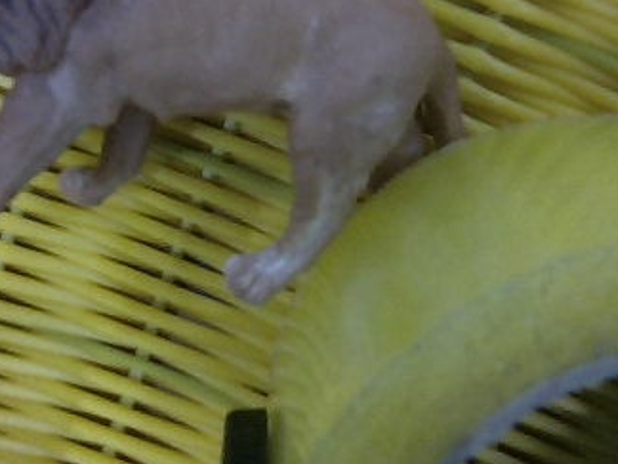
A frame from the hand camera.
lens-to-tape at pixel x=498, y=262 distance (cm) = 10.9
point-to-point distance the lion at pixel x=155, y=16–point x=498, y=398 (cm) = 6.9
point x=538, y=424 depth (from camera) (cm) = 18.0
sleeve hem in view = 0
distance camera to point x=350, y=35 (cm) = 12.8
